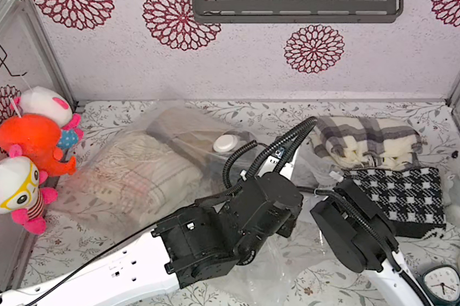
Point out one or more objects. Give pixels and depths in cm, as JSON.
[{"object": "grey cream plaid scarf", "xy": [379, 143], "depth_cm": 106.7}, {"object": "white pink plush toy", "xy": [37, 100], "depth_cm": 96.1}, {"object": "white plush doll with glasses", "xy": [10, 185], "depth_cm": 81.1}]
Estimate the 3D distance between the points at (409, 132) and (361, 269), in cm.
53.5
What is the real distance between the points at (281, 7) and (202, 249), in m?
0.673
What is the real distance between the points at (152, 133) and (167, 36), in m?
0.276
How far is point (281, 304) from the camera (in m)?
0.859
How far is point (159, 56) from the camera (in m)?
1.151
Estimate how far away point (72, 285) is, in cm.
42.6
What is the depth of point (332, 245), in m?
0.666
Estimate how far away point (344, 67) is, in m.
1.203
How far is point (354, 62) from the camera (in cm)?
118.4
